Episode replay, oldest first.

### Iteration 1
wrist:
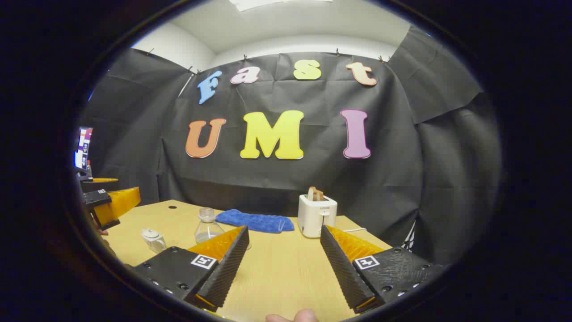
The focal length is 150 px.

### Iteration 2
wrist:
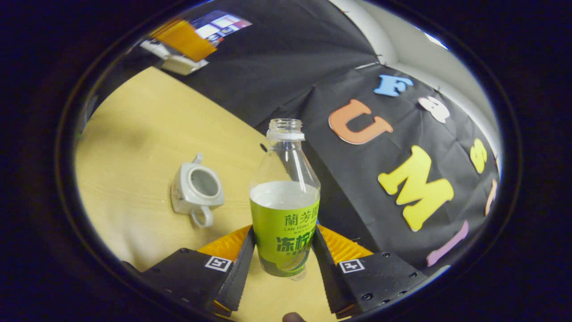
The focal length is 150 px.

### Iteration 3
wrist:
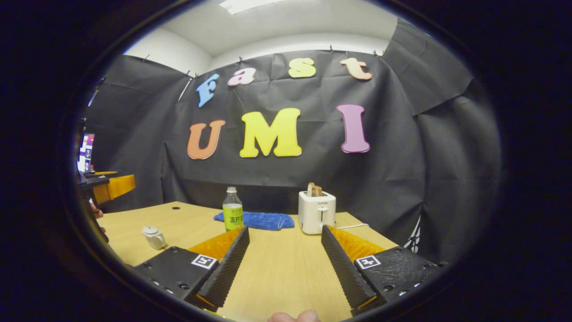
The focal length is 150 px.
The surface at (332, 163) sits 691 mm from the camera.
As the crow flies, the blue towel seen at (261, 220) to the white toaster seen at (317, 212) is 272 mm.
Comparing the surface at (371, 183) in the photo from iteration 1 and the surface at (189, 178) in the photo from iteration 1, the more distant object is the surface at (189, 178) in the photo from iteration 1.
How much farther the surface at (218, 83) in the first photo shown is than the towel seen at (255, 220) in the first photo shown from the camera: 372 mm.
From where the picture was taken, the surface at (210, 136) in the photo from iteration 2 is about 399 mm away.
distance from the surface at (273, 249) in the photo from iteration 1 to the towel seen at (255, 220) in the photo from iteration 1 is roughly 233 mm
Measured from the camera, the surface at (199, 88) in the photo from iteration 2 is 768 mm away.
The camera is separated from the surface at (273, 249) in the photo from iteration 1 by 398 mm.
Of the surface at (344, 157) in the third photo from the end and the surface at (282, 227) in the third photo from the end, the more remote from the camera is the surface at (344, 157) in the third photo from the end.
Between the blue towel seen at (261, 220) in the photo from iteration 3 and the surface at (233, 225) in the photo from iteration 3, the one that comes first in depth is the surface at (233, 225) in the photo from iteration 3.
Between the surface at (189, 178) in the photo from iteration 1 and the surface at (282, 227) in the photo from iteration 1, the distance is 712 mm.
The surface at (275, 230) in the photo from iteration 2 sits 97 mm from the camera.
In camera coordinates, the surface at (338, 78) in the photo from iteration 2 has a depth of 907 mm.
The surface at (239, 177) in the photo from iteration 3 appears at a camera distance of 772 mm.
